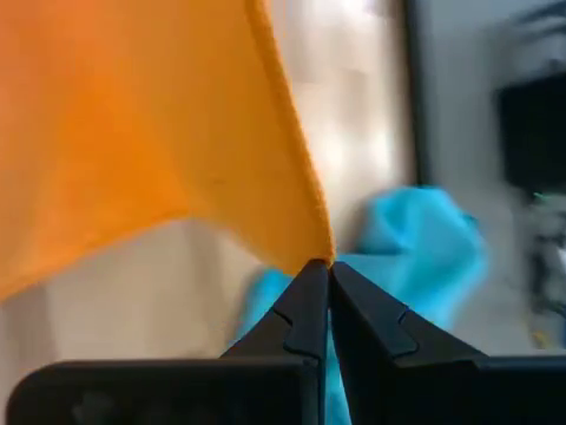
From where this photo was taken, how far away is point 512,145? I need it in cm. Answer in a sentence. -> The distance between the lens and point 512,145 is 223.5 cm.
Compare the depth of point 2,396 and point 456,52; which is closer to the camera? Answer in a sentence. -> Point 2,396 and point 456,52 differ in depth, and the closer of them is point 2,396.
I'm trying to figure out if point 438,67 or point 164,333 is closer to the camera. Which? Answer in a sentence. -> Looking at point 438,67 and point 164,333, the camera sits closer to point 164,333.
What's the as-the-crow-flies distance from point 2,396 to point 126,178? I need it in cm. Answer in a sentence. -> A string stretched from point 2,396 to point 126,178 would measure 12.1 cm.
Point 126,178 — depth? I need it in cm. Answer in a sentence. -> Point 126,178 sits 21.8 cm from the camera.
